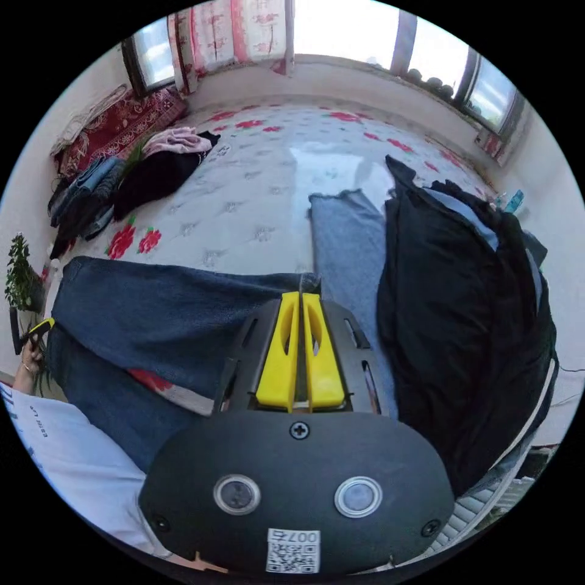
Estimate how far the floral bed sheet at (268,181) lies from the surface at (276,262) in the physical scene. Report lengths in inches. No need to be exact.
Approximately 11 inches.
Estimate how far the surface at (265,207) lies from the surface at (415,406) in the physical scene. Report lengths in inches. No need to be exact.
Approximately 21 inches.
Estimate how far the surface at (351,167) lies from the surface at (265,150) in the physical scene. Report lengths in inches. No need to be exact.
Approximately 13 inches.
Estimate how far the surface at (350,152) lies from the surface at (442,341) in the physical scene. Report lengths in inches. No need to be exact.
Approximately 29 inches.
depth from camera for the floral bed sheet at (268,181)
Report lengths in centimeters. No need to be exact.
Approximately 45 centimeters.
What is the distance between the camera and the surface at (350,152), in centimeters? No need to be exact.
Approximately 52 centimeters.
